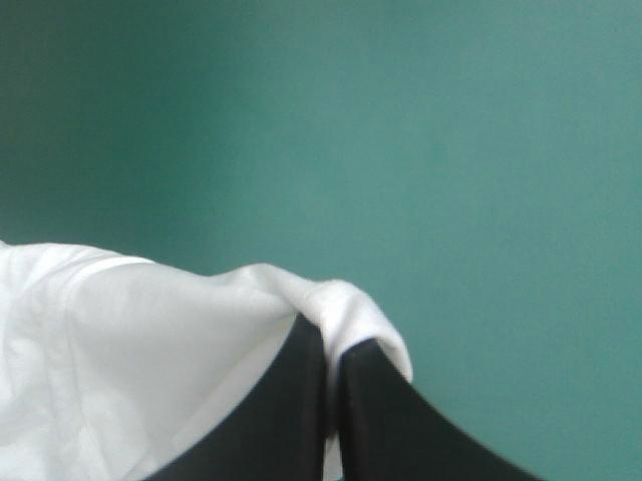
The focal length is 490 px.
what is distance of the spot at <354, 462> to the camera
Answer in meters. 0.064
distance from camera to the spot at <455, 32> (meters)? 0.284
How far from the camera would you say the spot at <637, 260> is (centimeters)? 25.3
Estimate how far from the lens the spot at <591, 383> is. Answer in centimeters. 23.6
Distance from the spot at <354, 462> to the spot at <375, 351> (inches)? 1.3
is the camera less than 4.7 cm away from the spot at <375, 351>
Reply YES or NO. NO
